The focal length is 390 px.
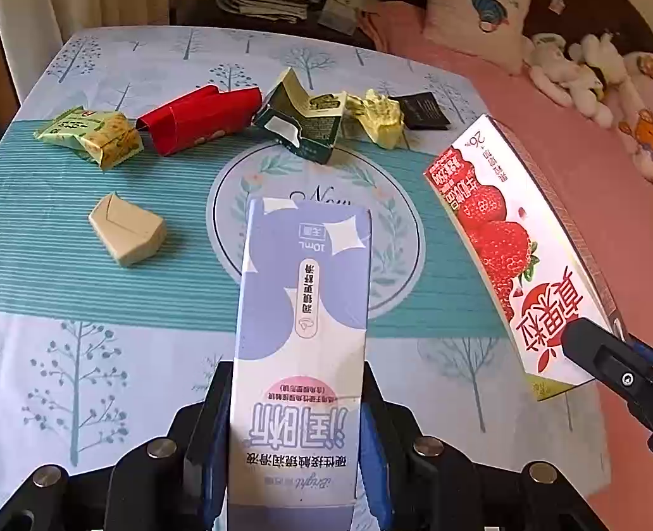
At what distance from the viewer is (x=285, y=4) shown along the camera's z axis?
950 mm

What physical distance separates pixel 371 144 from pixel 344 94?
0.068m

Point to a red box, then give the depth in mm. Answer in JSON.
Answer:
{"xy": [199, 118], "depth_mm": 336}

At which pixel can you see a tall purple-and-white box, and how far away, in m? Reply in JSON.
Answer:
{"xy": [304, 352], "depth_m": 0.099}

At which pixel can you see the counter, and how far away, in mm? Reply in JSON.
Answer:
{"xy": [22, 327], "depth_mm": 240}

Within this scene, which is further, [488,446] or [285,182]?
[285,182]

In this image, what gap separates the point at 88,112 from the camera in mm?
331

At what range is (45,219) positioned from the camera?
288 mm

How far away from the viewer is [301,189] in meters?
0.379

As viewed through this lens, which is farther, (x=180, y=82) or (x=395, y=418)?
(x=180, y=82)

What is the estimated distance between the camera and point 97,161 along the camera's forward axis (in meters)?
0.307

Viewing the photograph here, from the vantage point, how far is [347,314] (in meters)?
0.105

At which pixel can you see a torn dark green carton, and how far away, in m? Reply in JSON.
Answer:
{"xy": [304, 121], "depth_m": 0.406}

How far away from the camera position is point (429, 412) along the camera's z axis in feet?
0.996

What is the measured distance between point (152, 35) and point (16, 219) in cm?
36.6

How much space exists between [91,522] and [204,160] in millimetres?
356

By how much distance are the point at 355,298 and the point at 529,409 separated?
32.6cm

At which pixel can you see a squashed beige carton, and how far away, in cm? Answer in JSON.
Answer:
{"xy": [126, 230], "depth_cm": 28.3}

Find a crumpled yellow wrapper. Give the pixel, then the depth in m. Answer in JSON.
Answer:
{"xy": [376, 118], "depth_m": 0.422}

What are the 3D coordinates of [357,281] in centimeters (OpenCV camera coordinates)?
(0.8, 0.4, 10.8)

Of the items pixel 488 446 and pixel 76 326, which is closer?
pixel 76 326

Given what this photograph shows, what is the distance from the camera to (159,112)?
0.341 metres

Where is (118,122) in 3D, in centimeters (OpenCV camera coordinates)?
(-19.5, -13.9, 31.7)
